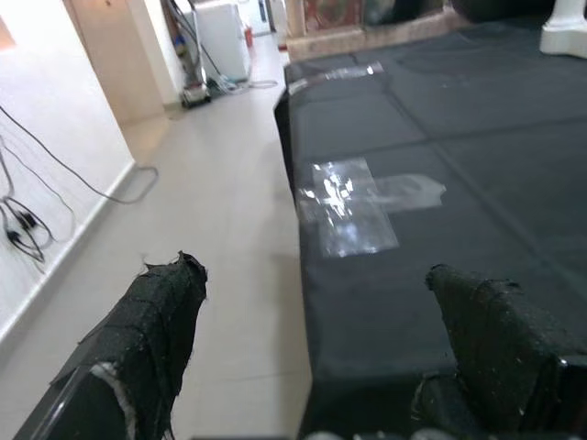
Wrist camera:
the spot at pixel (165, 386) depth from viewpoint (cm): 7.7
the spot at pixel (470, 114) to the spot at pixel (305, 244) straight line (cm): 29.6
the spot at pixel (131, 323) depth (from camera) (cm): 6.9
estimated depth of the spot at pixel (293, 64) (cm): 86.0
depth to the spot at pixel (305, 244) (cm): 31.6
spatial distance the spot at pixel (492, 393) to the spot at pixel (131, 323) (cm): 7.2
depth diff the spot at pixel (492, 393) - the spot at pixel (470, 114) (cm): -38.8
